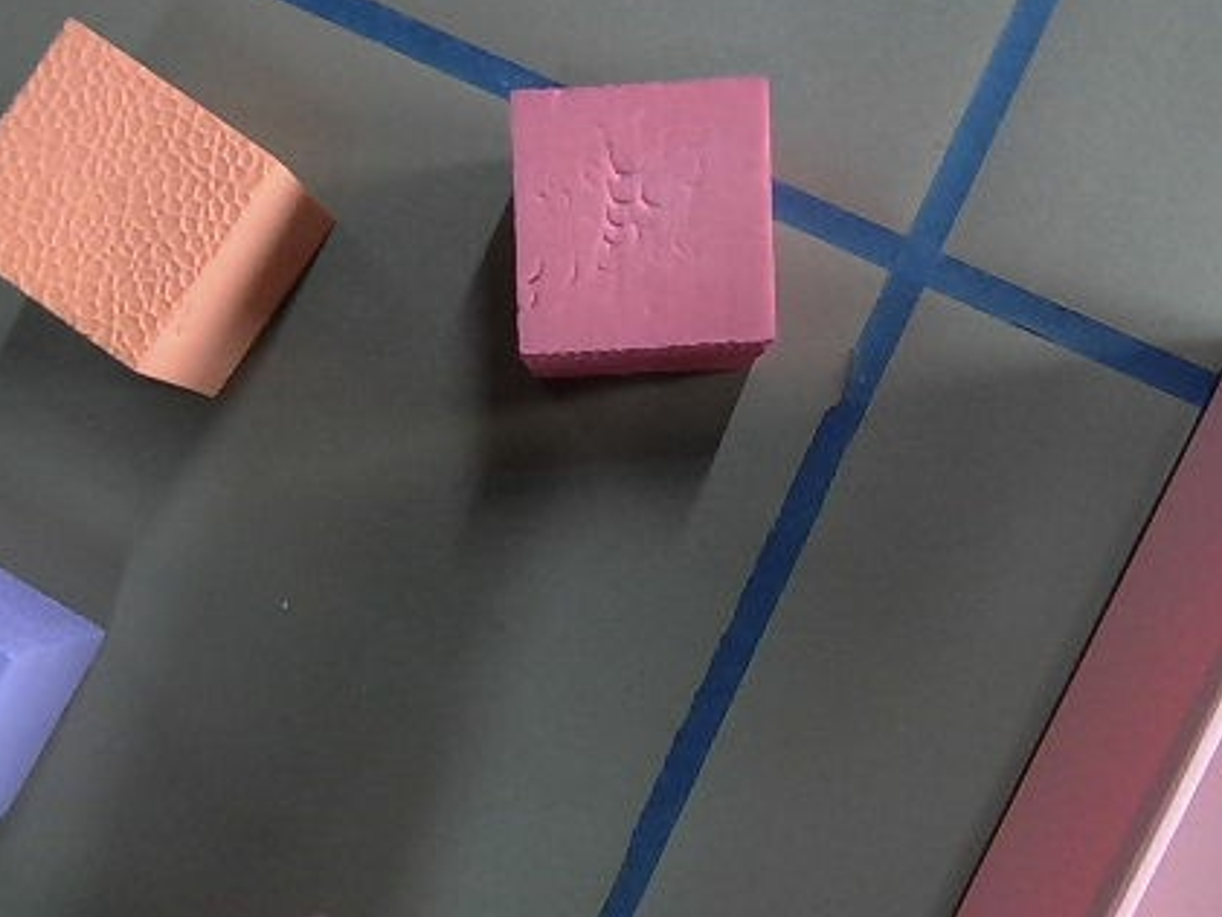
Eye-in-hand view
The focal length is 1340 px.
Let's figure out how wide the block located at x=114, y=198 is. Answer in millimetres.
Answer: 81
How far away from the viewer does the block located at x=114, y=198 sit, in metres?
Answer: 0.313
